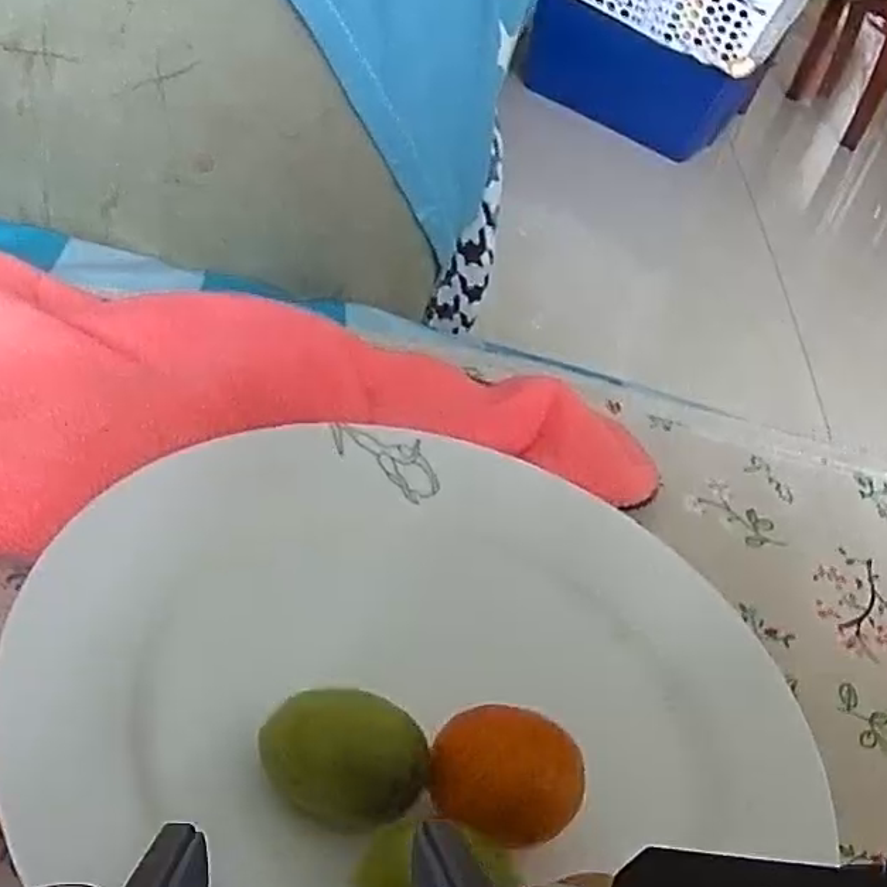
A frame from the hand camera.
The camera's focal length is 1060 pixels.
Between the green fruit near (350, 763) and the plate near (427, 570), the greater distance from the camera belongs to the plate.
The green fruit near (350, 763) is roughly 36 mm across.
